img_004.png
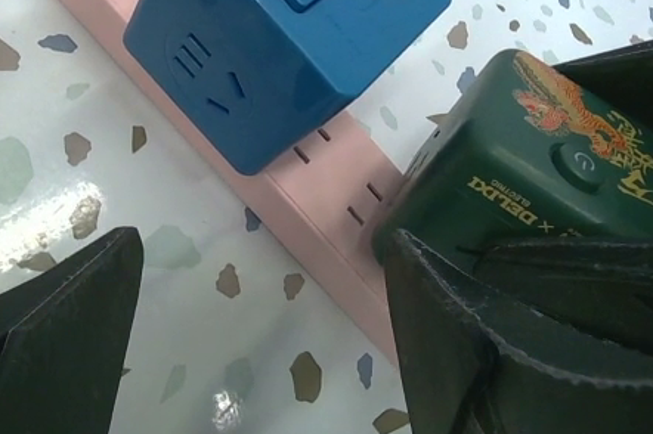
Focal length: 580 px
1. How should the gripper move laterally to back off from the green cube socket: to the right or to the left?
left
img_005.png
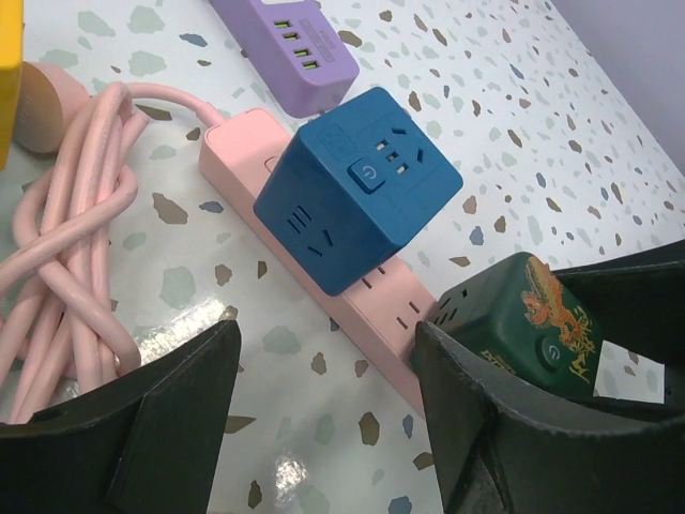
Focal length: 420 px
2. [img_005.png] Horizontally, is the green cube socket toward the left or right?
right
